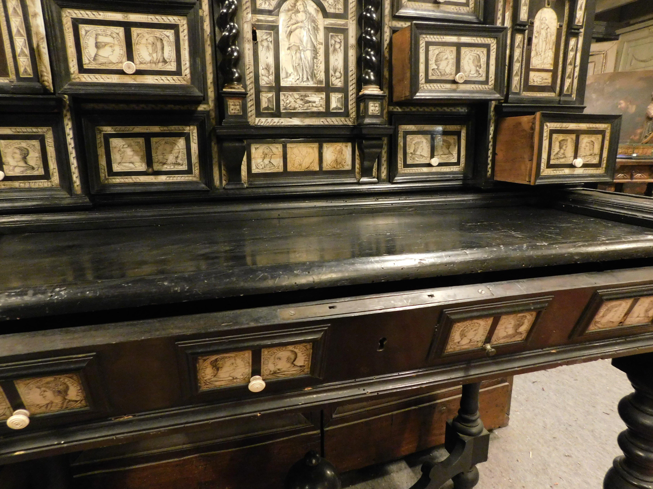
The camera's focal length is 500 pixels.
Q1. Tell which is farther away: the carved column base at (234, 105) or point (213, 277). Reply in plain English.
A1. Of the carved column base at (234, 105) and point (213, 277), the one with the larger depth is the carved column base at (234, 105).

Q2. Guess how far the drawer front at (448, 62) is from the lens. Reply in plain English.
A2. The photo places the drawer front at (448, 62) at a depth of 1221 millimetres.

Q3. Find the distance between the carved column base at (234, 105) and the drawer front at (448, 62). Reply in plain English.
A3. The distance of the carved column base at (234, 105) from the drawer front at (448, 62) is about 533 millimetres.

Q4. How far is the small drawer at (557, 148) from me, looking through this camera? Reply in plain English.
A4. In this image, the depth of the small drawer at (557, 148) is roughly 1254 millimetres.

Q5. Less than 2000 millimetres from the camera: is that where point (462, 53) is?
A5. yep

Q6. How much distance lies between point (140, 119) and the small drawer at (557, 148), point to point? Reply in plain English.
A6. distance from point (140, 119) to the small drawer at (557, 148) is roughly 1019 millimetres

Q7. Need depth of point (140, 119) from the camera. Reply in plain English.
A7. Point (140, 119) lies at roughly 1161 millimetres from the camera.

